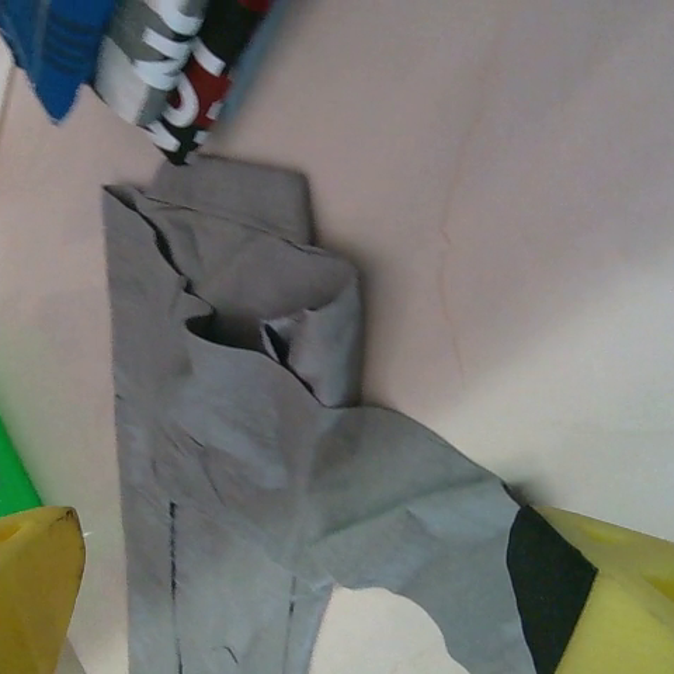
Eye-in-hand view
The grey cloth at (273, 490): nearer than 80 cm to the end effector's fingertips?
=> Yes.
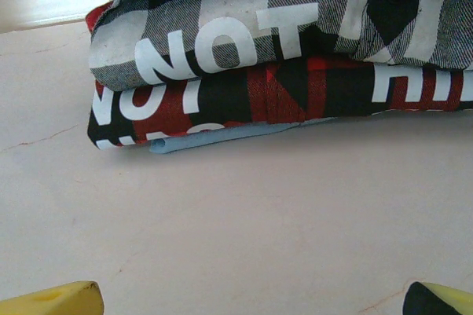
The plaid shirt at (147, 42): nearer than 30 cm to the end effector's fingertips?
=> Yes.
